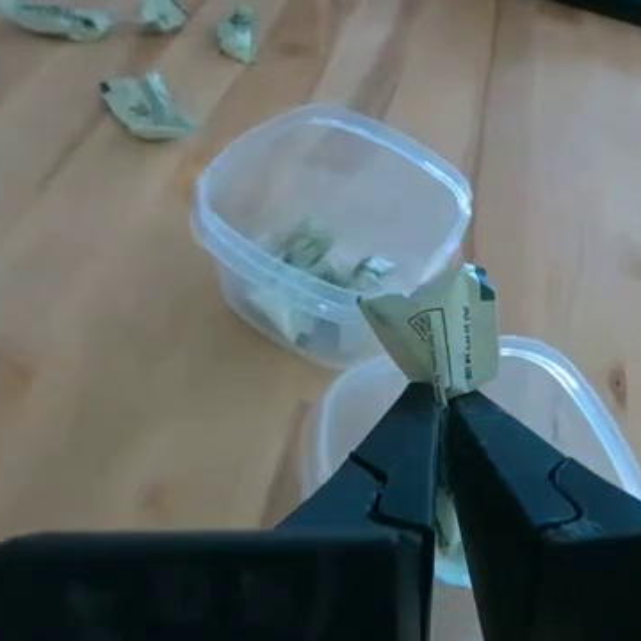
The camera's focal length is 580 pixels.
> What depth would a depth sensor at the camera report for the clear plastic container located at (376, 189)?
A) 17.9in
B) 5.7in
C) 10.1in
C) 10.1in
